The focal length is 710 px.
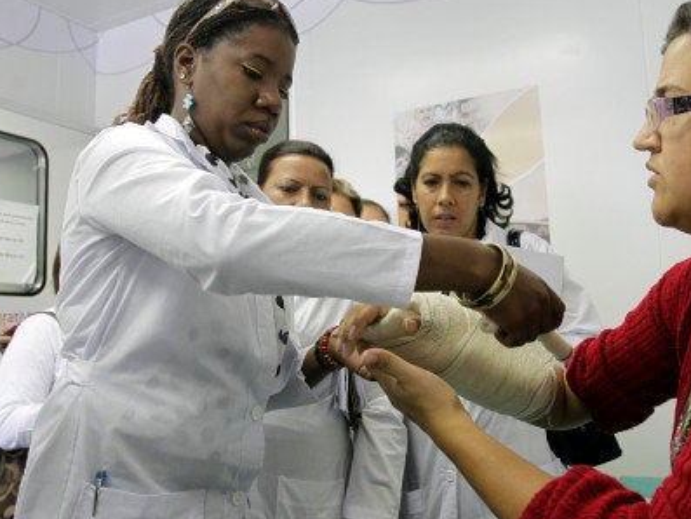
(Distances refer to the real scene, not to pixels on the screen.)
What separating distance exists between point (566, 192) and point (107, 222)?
1.98 m

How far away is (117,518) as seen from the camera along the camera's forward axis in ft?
3.53

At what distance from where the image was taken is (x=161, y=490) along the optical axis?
111 centimetres

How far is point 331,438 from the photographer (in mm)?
1817

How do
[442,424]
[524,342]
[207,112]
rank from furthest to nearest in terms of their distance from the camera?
[207,112] > [524,342] > [442,424]

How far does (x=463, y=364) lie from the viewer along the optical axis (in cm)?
109

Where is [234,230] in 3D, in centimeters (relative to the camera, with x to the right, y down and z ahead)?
(-13, -3, 84)

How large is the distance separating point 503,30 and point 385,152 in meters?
0.68

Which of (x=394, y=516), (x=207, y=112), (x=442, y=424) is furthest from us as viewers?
(x=394, y=516)

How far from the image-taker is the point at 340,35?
10.4 feet

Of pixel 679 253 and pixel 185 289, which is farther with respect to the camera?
pixel 679 253

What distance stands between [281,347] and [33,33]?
10.4 feet

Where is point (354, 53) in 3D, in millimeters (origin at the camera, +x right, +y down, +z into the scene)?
(40, -912, 3127)

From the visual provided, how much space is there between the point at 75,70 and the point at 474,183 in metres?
2.72

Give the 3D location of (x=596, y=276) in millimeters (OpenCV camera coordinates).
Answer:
(911, 60, 2521)

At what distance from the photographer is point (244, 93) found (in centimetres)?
121

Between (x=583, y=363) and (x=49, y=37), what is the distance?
3.60 m

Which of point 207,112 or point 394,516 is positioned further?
point 394,516

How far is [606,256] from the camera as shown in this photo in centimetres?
250

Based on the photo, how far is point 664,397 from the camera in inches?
43.7

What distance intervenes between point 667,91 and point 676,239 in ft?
5.61

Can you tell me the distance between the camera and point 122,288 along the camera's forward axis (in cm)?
110

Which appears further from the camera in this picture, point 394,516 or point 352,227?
point 394,516
